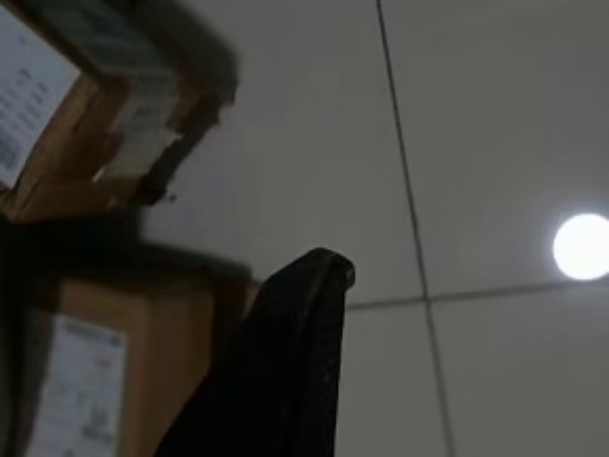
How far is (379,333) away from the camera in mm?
695

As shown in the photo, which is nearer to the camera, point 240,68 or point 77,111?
point 77,111

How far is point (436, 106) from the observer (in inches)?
25.34

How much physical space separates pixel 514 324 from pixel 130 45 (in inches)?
14.13

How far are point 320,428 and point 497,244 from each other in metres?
0.573

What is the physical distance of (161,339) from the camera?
2.219ft

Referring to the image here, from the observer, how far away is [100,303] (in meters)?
0.676

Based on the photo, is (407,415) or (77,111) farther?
(407,415)

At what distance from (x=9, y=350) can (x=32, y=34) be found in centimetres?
25.1

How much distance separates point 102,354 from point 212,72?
236 mm

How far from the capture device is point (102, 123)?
613mm

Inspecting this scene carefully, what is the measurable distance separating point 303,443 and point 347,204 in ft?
1.992

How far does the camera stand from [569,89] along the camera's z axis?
60.1 centimetres

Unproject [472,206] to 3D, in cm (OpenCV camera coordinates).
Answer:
(12.9, -1.7, 64.6)

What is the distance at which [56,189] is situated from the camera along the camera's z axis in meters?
0.625

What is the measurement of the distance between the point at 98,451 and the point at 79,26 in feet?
1.052

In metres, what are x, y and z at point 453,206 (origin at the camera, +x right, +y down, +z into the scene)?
(0.115, -0.018, 0.652)

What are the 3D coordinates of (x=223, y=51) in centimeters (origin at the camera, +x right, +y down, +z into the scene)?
(-6.5, -14.5, 70.5)

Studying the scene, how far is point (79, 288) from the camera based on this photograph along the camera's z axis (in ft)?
2.235

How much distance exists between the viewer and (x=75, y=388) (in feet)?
2.276
